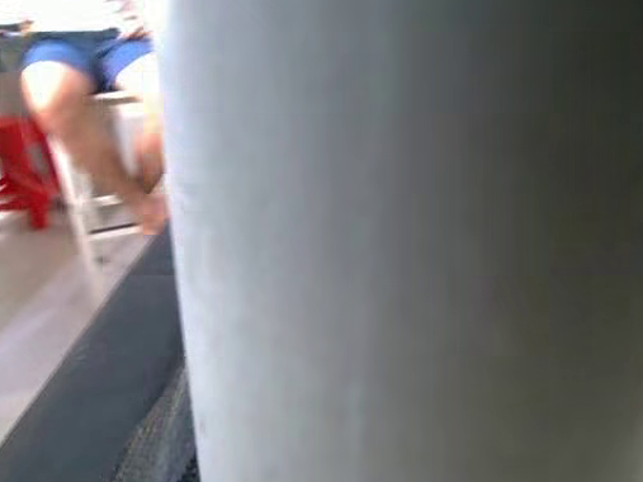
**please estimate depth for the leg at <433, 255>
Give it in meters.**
Around 0.05 m.

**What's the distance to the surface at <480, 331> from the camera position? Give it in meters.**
About 0.05 m.

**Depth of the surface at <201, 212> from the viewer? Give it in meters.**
Somewhere near 0.05 m.

